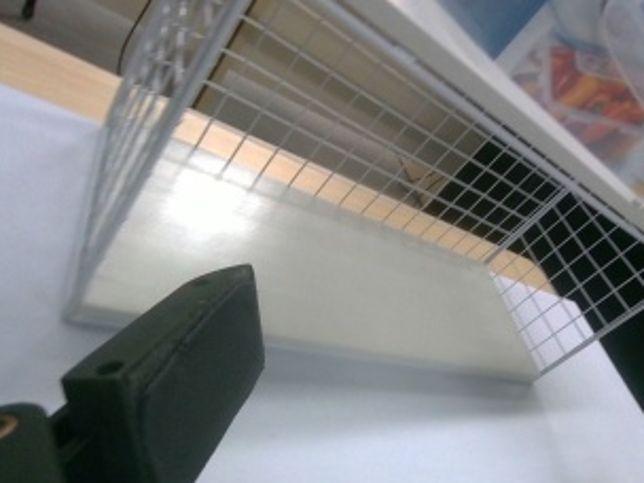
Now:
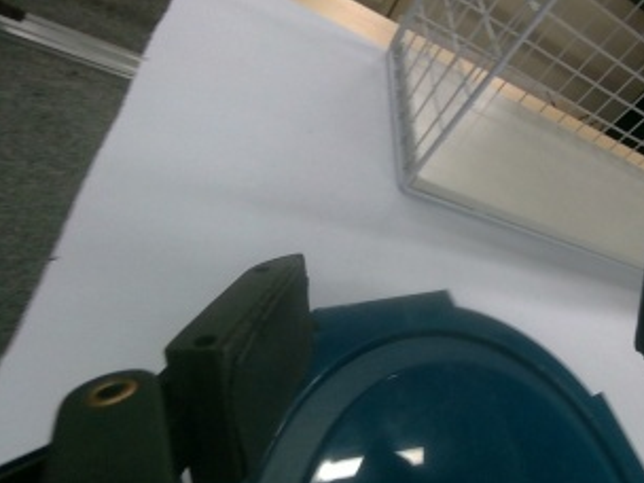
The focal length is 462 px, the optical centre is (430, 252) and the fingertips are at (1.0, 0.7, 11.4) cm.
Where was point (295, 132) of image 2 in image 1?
out of view
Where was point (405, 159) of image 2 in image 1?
[79, 275]
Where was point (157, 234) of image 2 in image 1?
out of view
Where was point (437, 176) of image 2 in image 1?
[122, 295]
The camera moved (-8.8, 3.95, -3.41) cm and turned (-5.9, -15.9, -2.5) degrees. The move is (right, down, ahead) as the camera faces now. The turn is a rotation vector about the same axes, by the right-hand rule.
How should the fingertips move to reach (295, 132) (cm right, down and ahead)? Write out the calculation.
Match in image 1: out of view, so can't triangulate
Estimated depth ≈ 26.5 cm
Right of the camera = (x - centre x) * depth / focal length = (295 - 430) * 26.5 / 462 = -7.7 cm
Down from the camera = (y - centre y) * depth / focal length = (132 - 252) * 26.5 / 462 = -6.9 cm
Offset = (right, down, depth) - fingertips = (-7.7, -6.9, 26.5) - (1.0, 0.7, 11.4) = (-8.7, -7.6, 15.1) cm
If I closed now, would that point be between the fingertips? no
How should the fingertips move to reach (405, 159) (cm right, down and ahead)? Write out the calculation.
Match in image 1: (79, 275)
Lens distortion: small
With the camera's turn undone = (79, 275) rotated by (5.9, 15.9, 2.5) degrees = (250, 217)
Shift in x = 250 - 405 = -155 px
Pixels from centre = 250 - 430 = -180 px
Depth = (focal length * move right - pixels from centre * move ahead) / shift = (462 * (-8.8) - (-180) * (-3.41)) / (-155) = (-4065.6 - 613.8) / (-155) = -4679.4 / (-155) = 30.2 cm
Right of the camera = (x - centre x) * depth / focal length = (405 - 430) * 30.2 / 462 = -1.6 cm
Down from the camera = (y - centre y) * depth / focal length = (159 - 252) * 30.2 / 462 = -6.1 cm
Offset = (right, down, depth) - fingertips = (-1.6, -6.1, 30.2) - (1.0, 0.7, 11.4) = (-2.6, -6.8, 18.8) cm
If I closed now, would that point be between the fingertips? no
